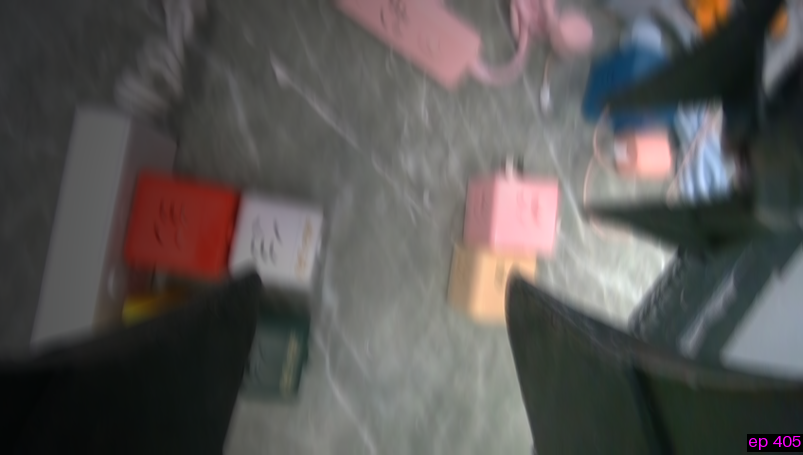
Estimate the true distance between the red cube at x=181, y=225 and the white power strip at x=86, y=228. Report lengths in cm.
4.9cm
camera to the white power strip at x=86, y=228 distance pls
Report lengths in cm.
23.5cm
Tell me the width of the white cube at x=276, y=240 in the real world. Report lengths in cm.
5.9cm
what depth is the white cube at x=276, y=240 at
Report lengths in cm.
28.3cm
